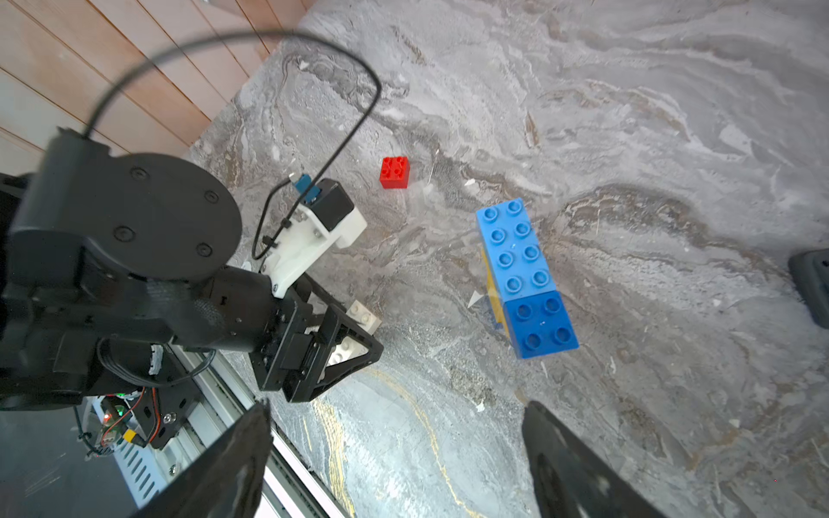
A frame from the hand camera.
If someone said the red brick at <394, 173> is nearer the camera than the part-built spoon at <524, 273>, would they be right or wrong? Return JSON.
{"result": "wrong"}

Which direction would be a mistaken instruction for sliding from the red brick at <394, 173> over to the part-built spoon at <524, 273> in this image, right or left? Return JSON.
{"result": "left"}

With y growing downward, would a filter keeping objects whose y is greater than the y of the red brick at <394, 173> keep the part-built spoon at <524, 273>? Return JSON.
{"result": "yes"}

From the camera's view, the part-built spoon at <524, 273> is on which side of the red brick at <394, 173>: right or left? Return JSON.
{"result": "right"}

